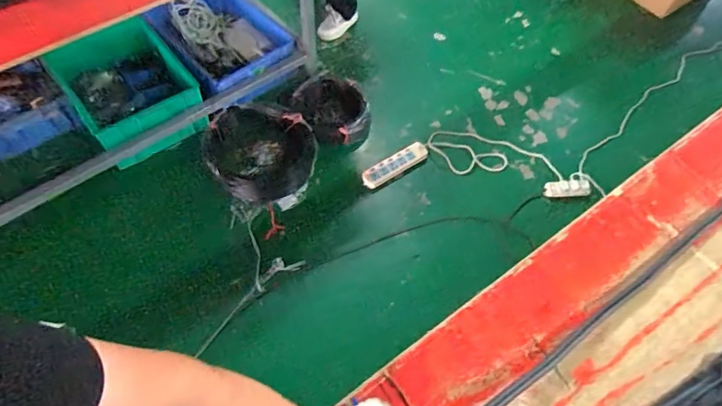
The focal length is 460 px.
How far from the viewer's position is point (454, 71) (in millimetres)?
2118

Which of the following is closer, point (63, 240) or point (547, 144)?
point (63, 240)

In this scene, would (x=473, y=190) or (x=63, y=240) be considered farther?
(x=473, y=190)

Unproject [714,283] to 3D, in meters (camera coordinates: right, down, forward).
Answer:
(0.652, 0.149, 0.845)

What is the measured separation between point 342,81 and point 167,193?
0.834 meters

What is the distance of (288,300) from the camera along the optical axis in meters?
1.534

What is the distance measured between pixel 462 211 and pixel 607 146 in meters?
0.754

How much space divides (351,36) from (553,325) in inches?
68.57

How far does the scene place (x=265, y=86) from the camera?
6.272 ft

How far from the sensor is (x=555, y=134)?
6.313 feet

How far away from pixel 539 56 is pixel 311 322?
1664mm

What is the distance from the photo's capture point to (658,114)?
2043 millimetres

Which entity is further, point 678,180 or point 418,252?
point 418,252

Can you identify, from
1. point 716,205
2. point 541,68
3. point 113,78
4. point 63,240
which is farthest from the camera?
point 541,68

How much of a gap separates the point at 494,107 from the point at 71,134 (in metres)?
1.693

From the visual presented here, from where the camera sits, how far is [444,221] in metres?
1.706

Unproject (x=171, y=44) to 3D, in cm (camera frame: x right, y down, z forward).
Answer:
(-76.6, -63.9, 184.8)

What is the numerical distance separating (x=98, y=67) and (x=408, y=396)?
1.707m

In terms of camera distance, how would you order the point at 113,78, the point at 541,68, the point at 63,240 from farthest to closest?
the point at 541,68 > the point at 113,78 > the point at 63,240

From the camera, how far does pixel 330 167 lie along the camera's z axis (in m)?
1.783

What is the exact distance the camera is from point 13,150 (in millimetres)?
1699

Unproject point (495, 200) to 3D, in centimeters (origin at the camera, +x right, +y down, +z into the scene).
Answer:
(51.7, -0.9, 176.1)

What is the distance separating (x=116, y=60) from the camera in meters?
1.753
